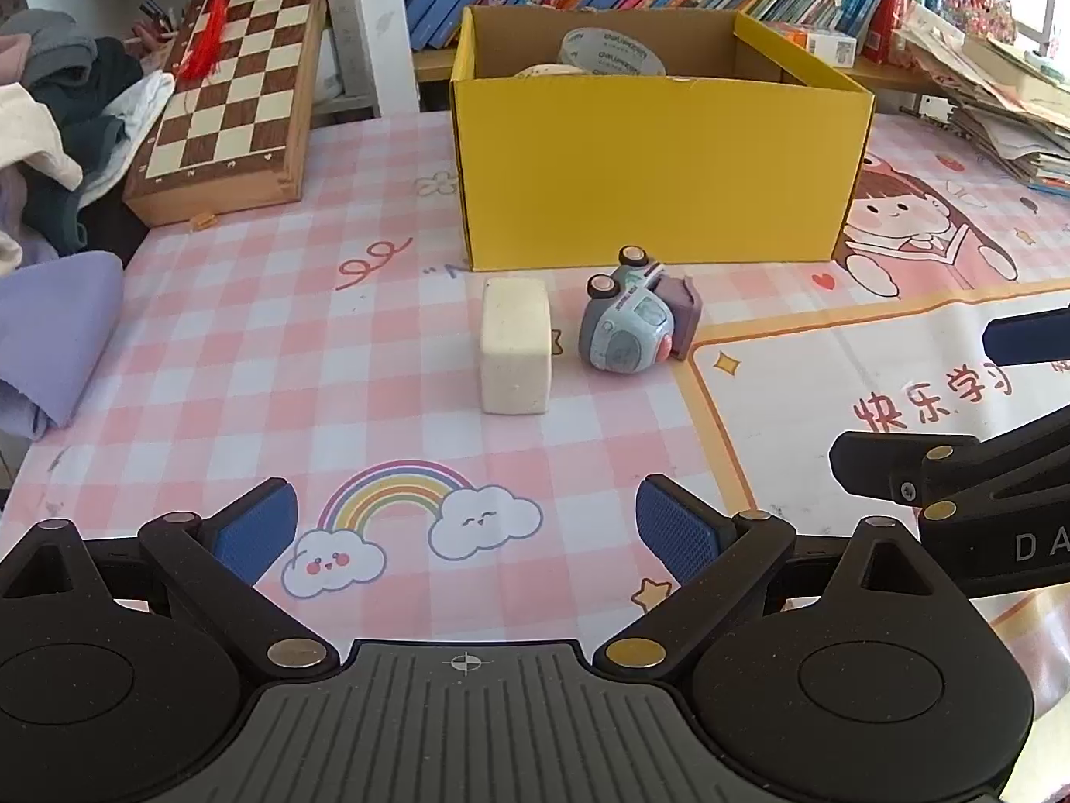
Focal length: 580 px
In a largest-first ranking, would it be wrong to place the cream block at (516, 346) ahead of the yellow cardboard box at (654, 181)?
Yes.
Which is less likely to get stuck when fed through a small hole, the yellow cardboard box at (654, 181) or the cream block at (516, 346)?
The cream block.
